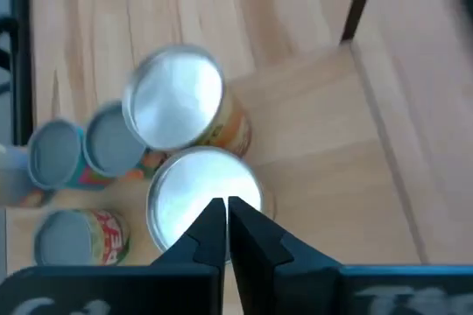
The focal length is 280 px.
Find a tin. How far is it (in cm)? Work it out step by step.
Pixel: (81, 237)
Edge pixels: (34, 237), (129, 237)
Span in the image = 129 - 34 = 95 px
Actual span ≈ 8.1 cm
Depth = focal length * actual span / span in the image = 280 * 8.1 / 95 = 23.9 cm
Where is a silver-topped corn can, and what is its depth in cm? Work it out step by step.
Pixel: (120, 157)
Edge pixels: (92, 118), (142, 178)
Span in the image = sqrt((142 - 92)^2 + (178 - 118)^2) = 78 px
Actual span ≈ 6.8 cm
Depth = focal length * actual span / span in the image = 280 * 6.8 / 78 = 24.4 cm
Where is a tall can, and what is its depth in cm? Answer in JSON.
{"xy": [184, 113], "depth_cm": 17.0}
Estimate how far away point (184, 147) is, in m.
0.167
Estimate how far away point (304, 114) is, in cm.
24.2
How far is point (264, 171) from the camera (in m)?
0.246
